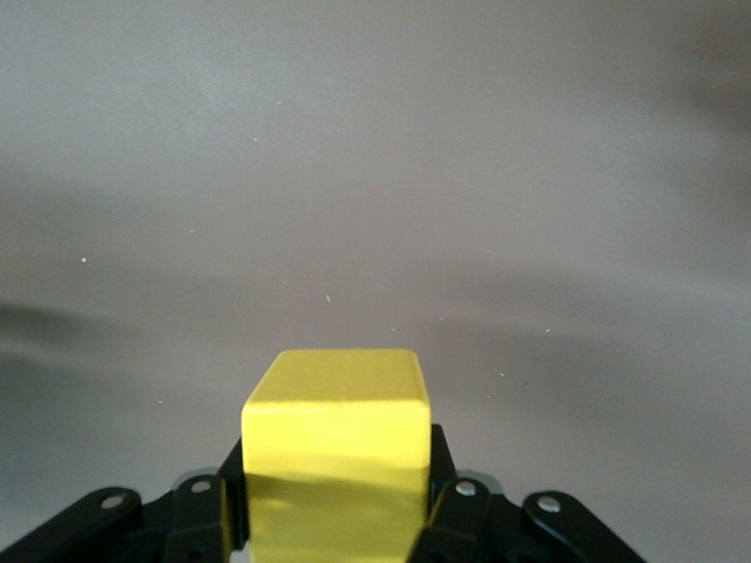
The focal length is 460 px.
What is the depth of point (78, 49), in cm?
36.1
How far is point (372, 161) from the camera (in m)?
0.366
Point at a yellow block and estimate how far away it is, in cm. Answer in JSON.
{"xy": [337, 419], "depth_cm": 12.4}
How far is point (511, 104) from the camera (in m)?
0.349
